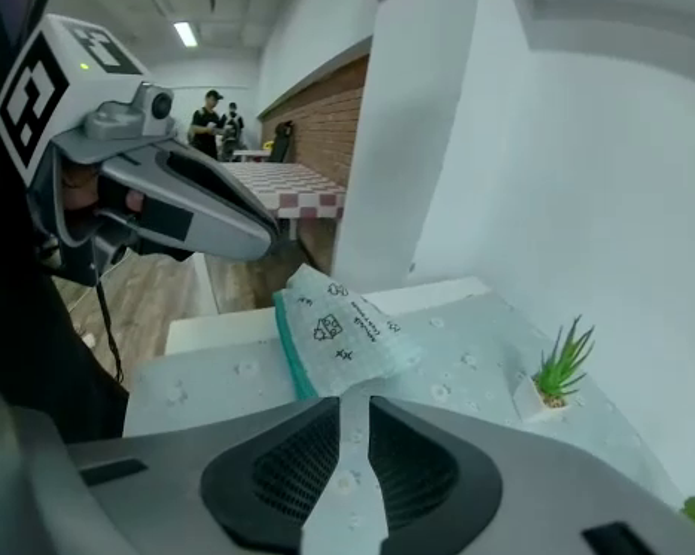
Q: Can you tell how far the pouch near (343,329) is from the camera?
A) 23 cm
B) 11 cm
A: A
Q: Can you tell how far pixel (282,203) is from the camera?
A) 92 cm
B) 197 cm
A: A
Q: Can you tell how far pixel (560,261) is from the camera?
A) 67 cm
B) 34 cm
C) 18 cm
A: B
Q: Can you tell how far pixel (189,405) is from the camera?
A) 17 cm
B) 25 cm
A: A
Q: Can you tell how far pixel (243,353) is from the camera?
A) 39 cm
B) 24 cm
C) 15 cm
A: B
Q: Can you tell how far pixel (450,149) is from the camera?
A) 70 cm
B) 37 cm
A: B
